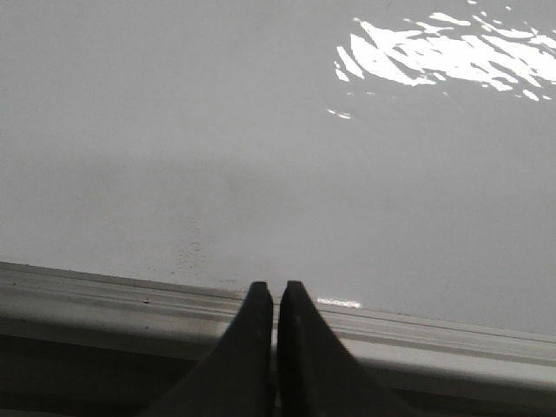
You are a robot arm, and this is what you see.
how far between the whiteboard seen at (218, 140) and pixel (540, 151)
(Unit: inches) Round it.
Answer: 5
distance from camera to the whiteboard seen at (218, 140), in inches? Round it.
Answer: 7
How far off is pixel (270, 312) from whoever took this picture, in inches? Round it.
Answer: 4
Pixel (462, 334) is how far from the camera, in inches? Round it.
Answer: 6
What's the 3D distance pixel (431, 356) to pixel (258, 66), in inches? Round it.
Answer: 5
